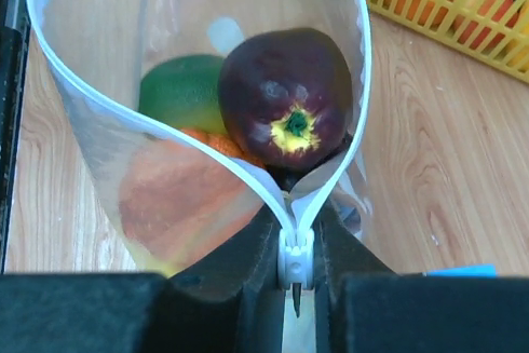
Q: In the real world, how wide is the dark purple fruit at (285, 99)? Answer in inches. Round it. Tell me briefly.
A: About 3 inches across.
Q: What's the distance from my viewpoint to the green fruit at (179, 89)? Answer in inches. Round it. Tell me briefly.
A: The green fruit at (179, 89) sits about 9 inches away.
